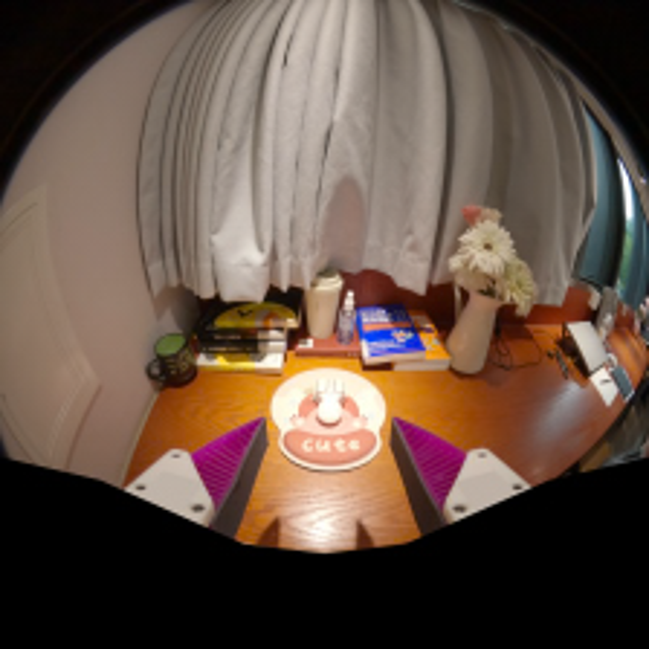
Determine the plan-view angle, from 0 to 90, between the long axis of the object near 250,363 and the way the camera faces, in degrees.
88
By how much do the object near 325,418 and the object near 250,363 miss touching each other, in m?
0.03
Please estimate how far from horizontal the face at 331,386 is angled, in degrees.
18
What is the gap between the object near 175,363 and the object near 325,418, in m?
0.19
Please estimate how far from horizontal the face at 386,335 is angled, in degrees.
7
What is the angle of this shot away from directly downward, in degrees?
55
